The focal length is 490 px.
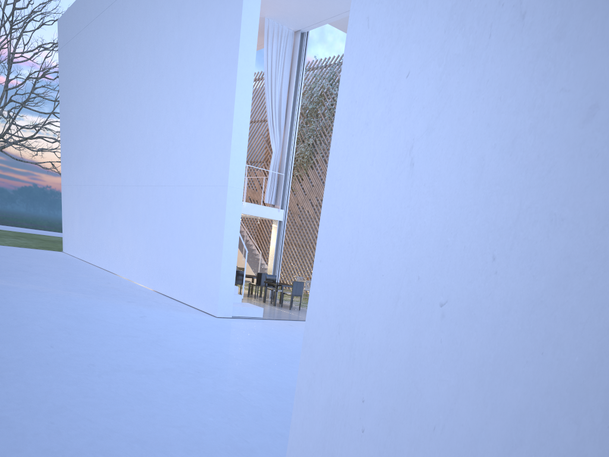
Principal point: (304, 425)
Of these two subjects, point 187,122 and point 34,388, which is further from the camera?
point 187,122

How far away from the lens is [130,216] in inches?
297

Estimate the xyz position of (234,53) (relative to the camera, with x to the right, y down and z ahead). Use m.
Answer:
(-0.69, -3.67, 4.83)

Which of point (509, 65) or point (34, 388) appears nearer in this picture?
point (509, 65)

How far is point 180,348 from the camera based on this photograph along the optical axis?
13.0 ft

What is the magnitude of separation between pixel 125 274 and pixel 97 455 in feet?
22.5

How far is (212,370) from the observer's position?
3.48 metres

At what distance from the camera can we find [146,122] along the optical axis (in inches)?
264

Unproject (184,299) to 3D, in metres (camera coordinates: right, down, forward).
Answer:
(-1.55, -1.63, 6.30)

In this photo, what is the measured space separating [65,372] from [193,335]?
1684mm

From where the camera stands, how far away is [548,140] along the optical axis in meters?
0.68

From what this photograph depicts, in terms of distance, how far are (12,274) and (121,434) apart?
5.71 meters

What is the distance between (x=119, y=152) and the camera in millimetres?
7632

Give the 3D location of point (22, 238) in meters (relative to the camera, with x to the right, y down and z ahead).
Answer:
(-7.79, -5.16, 13.51)

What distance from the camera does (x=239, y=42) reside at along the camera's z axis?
475 centimetres

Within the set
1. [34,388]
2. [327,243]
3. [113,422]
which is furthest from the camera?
[34,388]

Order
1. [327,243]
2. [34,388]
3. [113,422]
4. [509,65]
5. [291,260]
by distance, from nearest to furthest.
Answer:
1. [509,65]
2. [327,243]
3. [113,422]
4. [34,388]
5. [291,260]

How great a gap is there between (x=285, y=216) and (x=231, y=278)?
2.84 metres

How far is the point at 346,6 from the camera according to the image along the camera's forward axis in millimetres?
6041

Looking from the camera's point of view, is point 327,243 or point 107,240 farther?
point 107,240

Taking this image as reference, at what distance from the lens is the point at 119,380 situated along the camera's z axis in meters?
2.96

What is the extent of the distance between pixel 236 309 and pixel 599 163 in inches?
214

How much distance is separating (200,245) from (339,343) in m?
5.28
